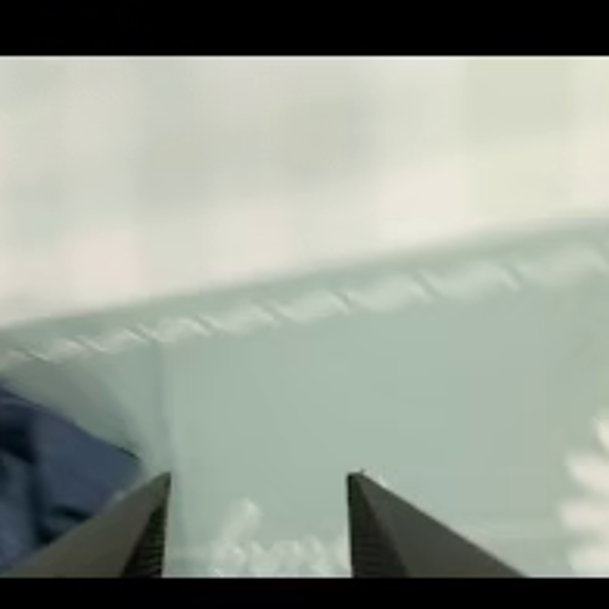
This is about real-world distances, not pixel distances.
Between point [306, 100] and point [309, 76], the distance is 12 millimetres.
The estimated distance from point [35, 539] to point [368, 94] is 282 millimetres.
Seen from the camera, point [79, 309] lies at a depth of 381 millimetres.
